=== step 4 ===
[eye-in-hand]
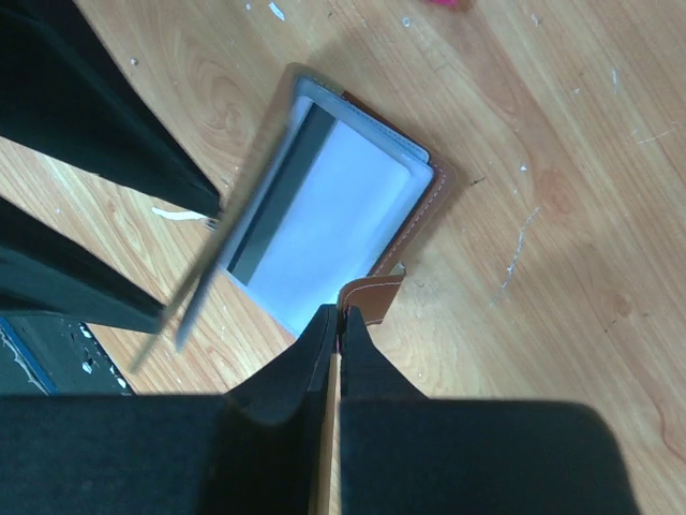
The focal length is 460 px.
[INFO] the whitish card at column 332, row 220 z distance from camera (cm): 19
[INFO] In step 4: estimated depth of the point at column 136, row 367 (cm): 28
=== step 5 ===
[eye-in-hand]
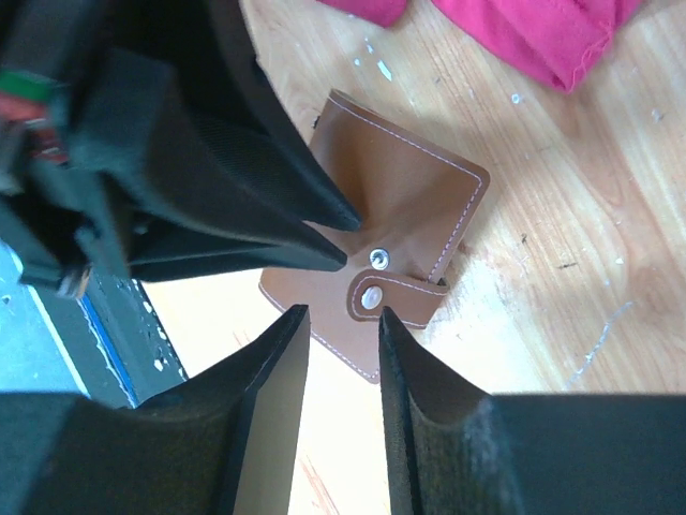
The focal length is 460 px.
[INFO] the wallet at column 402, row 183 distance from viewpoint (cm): 18
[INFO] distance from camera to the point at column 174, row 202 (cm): 10
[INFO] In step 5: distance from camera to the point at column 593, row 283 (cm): 17
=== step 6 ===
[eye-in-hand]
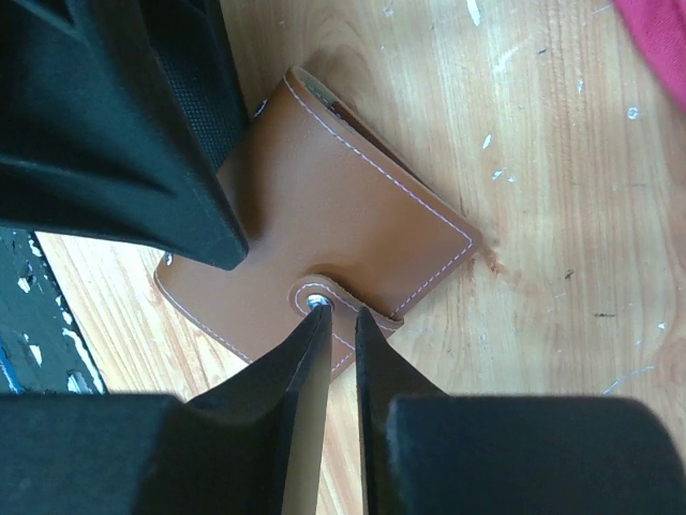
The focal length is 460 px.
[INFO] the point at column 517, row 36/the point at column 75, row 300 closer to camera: point at column 517, row 36
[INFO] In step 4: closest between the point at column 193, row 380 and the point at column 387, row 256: point at column 387, row 256
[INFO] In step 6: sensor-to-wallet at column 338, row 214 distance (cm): 15
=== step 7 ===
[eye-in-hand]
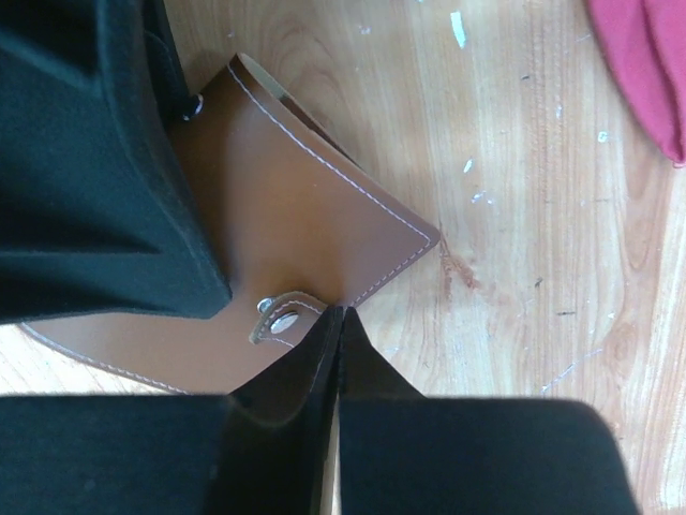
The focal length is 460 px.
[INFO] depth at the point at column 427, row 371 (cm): 18
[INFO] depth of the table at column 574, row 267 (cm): 16
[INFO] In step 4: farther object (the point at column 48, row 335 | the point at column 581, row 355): point at column 48, row 335
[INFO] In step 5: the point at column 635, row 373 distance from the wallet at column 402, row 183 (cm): 11
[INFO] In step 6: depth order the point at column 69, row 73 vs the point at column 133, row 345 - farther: point at column 133, row 345
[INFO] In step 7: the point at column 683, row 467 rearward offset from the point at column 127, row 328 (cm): 7
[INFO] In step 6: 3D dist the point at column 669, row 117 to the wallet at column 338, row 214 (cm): 10
